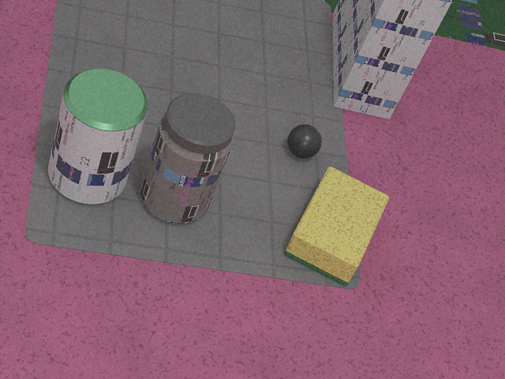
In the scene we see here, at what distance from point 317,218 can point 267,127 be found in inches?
5.91

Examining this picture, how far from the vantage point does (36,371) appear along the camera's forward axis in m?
0.895

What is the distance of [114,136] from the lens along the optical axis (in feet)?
3.102

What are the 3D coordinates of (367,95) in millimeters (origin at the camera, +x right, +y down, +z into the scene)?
(123, -100, 1179)

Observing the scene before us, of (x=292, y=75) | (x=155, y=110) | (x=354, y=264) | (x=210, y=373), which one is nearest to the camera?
(x=210, y=373)

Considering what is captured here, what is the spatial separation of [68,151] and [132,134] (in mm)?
60

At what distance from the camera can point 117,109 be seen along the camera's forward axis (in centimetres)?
95.1

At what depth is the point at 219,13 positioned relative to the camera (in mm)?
1242

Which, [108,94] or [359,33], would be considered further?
[359,33]

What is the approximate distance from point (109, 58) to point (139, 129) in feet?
0.676

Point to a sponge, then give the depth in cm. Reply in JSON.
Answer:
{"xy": [337, 227], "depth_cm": 103.5}

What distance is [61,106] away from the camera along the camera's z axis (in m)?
0.956

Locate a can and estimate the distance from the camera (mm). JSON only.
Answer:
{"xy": [96, 136], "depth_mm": 942}

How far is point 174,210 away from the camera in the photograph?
3.310 ft

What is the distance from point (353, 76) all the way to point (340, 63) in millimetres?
51

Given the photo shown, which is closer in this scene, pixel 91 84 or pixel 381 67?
pixel 91 84

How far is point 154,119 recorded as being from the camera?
110.9 centimetres

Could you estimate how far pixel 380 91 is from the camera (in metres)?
1.173

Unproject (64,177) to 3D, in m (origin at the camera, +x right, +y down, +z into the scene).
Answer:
(-0.170, -0.011, 0.994)
